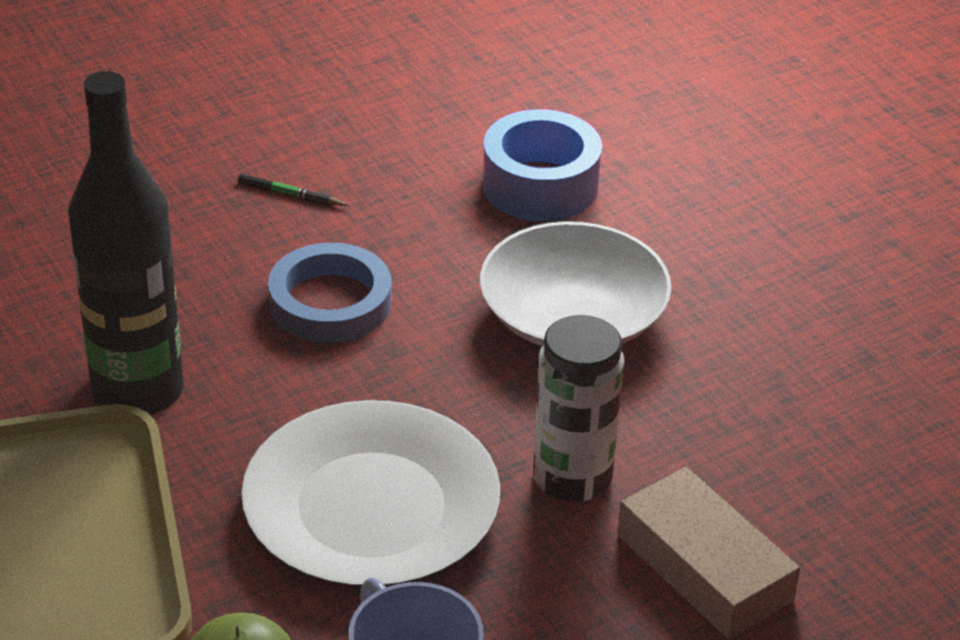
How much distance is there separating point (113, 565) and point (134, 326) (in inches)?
7.50

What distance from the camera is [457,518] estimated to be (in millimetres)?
1624

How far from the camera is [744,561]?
1559 mm

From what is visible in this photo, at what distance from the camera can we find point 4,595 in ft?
5.124

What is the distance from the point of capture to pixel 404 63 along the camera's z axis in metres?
2.110

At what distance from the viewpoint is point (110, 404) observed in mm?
1709

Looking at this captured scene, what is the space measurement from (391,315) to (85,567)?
37.2 cm

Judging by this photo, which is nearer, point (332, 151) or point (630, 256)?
point (630, 256)

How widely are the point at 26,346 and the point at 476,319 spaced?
38.1 centimetres

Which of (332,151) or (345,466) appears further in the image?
(332,151)

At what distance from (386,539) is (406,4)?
76.2 centimetres

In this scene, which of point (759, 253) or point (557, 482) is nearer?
point (557, 482)

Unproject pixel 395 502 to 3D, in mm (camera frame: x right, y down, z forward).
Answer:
(-66, 142, 1643)

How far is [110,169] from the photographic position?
1576 mm

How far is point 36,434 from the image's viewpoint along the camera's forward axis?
1691 millimetres

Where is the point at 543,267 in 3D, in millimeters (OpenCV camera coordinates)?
(56, -46, 1854)

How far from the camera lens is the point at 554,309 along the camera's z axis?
1.823m

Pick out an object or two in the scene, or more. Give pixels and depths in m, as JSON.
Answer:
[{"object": "bottle", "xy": [124, 263], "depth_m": 1.609}]
